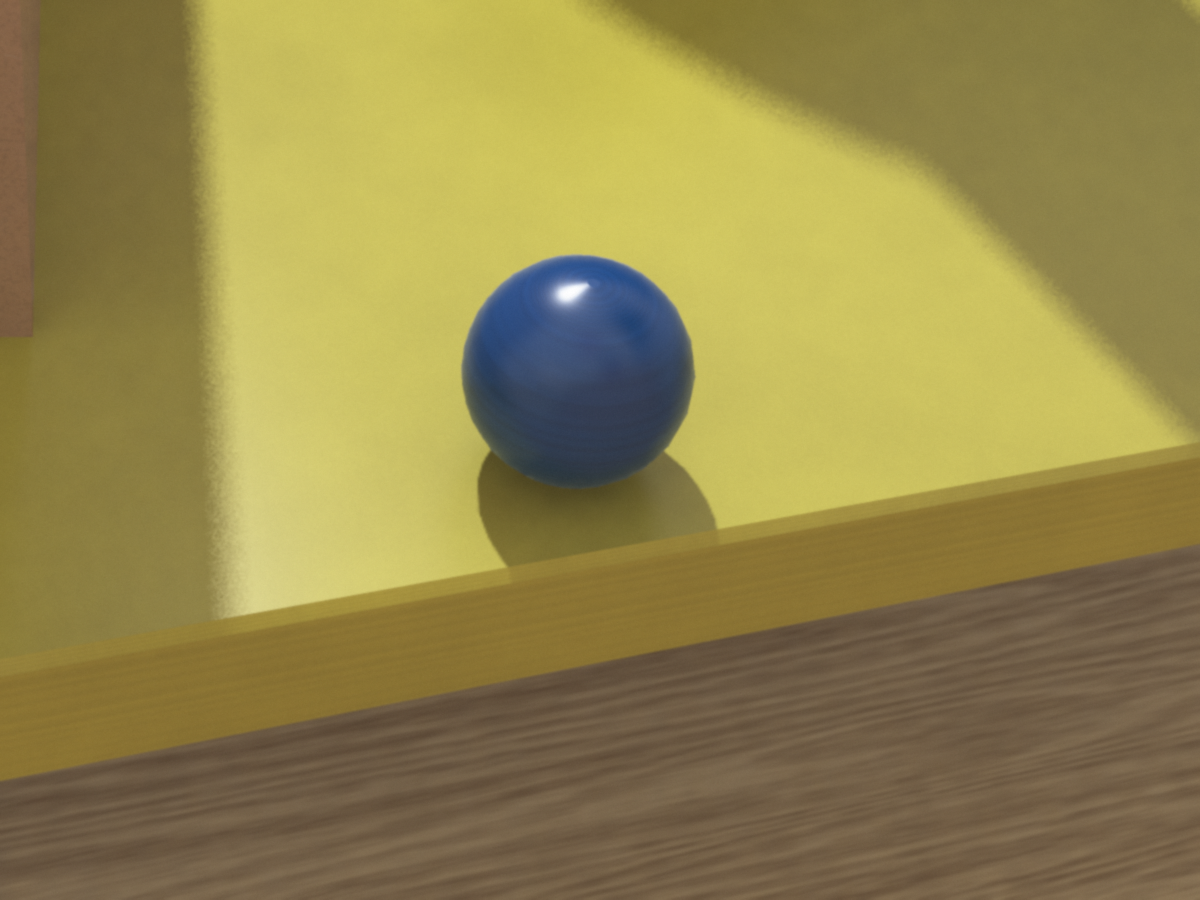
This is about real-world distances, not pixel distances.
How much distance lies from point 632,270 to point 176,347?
3.38 inches

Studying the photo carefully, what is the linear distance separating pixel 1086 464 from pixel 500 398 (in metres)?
0.115

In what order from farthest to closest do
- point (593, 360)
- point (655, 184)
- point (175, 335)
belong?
point (655, 184)
point (175, 335)
point (593, 360)

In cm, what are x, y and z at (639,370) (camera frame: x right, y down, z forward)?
(0.6, -1.3, 39.7)

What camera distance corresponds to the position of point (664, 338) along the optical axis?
0.401 metres

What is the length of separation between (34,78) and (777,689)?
122.2 centimetres

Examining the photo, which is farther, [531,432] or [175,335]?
[175,335]

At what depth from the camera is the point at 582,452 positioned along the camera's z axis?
40.0 centimetres

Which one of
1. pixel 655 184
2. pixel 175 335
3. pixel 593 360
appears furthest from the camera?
pixel 655 184

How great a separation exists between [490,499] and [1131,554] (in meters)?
0.132

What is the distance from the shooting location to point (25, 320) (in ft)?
1.405

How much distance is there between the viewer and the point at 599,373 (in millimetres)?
395

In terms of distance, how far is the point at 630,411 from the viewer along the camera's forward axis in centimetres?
39.8

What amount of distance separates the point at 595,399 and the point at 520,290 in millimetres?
23

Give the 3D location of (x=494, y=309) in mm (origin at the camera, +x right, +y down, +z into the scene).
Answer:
(-18, -23, 404)

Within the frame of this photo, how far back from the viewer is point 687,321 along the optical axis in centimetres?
45.8

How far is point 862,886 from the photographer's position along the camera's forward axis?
152.7 cm

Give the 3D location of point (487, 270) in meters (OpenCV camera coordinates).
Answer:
(-0.021, -0.034, 0.461)

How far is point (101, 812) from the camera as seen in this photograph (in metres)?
1.490

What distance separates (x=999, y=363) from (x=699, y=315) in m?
0.058

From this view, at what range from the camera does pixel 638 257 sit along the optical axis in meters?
0.470

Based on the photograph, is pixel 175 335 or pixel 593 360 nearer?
pixel 593 360

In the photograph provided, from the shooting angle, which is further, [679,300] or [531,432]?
[679,300]
